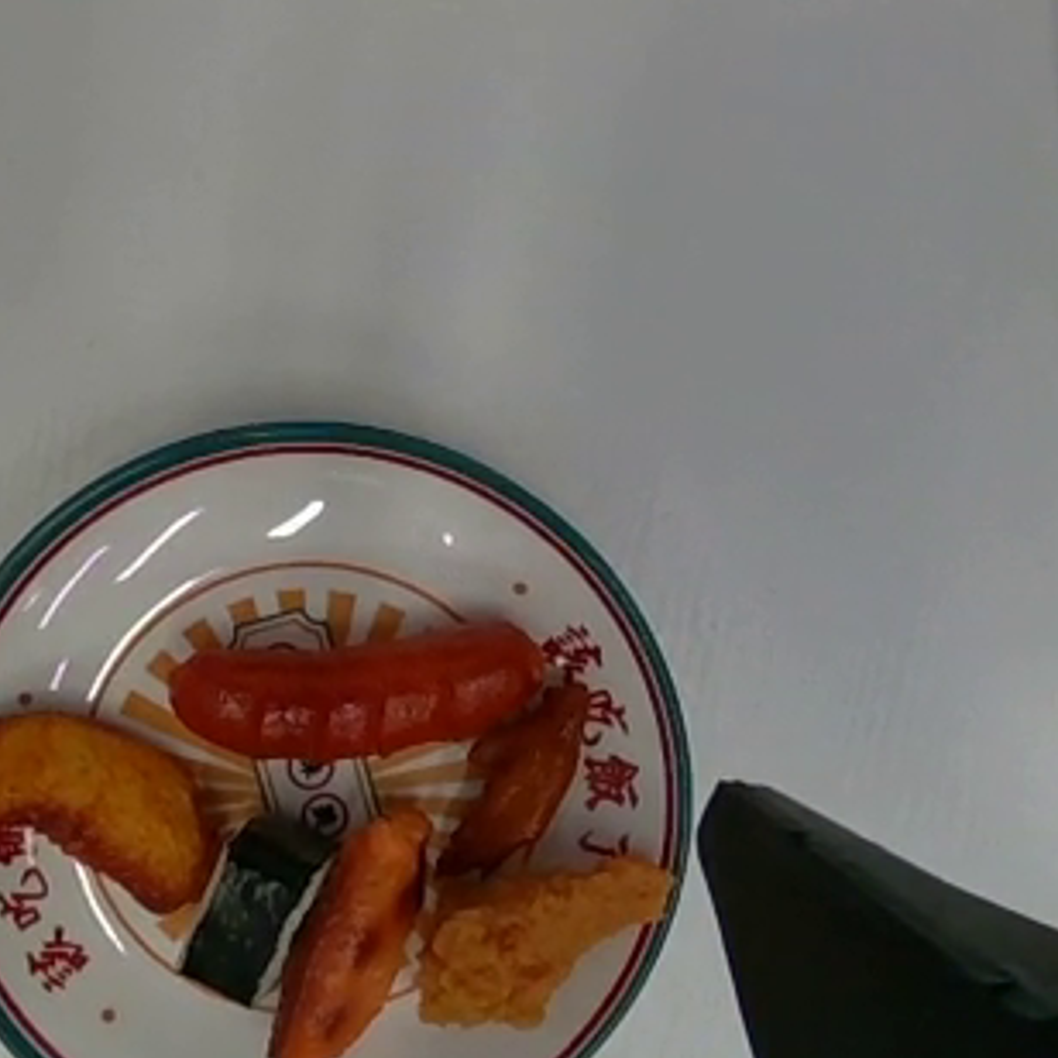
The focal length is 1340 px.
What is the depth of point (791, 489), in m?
0.359
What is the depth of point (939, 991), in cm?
9.5
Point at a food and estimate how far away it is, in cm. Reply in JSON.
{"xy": [448, 685], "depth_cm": 33.4}
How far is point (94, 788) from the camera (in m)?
0.335
